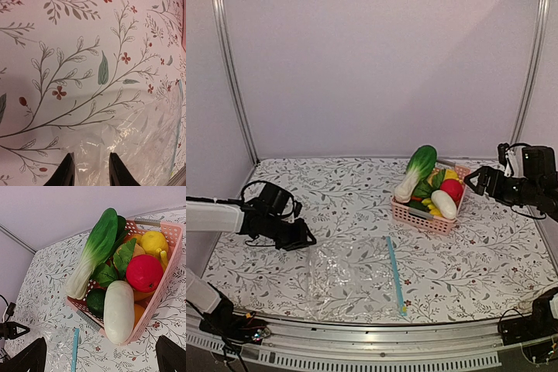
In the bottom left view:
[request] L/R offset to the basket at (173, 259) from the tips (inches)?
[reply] From here, 5.8in to the right.
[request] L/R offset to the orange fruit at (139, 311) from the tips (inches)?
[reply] From here, 3.0in to the right.
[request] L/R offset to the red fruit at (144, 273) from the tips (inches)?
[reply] From here, 3.2in to the right.
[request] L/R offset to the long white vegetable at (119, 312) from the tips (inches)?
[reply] From here, 1.2in to the right.
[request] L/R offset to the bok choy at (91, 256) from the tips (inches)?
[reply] From here, 0.7in to the left.
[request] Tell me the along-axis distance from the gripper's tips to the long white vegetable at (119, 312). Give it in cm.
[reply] About 10.5cm along the axis.
